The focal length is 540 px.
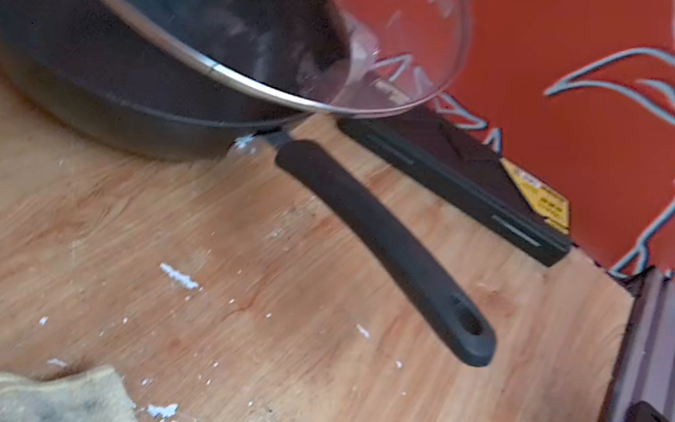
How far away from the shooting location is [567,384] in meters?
0.472

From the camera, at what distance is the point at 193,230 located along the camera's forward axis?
37.9 centimetres

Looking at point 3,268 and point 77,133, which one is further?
point 77,133

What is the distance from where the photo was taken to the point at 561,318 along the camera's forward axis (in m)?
0.527

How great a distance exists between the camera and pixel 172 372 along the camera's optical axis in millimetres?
302

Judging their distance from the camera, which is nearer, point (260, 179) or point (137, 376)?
point (137, 376)

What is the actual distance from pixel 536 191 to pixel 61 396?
50.2cm

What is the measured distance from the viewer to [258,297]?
1.217ft

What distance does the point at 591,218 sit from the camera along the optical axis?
699 millimetres

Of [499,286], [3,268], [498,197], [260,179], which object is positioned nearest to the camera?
[3,268]

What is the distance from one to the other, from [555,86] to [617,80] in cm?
5.7

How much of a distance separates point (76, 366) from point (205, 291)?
99 mm

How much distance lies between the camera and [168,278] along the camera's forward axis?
0.342 meters

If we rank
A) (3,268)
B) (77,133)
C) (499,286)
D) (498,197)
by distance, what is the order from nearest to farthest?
(3,268) → (77,133) → (499,286) → (498,197)

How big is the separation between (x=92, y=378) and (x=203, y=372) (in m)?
0.075

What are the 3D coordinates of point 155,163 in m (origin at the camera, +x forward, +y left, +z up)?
(0.403, 0.141, 0.035)

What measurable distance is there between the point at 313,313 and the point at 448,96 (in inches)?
16.60

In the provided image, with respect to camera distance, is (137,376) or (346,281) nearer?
(137,376)

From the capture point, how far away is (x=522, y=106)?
0.690 meters

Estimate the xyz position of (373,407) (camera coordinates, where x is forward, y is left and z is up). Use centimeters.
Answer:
(35.9, -2.3, -12.5)

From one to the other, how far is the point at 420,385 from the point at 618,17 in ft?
1.393

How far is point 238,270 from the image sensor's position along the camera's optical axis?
0.376 meters

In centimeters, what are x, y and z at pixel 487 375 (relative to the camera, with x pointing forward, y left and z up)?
(43.3, -11.3, -12.2)
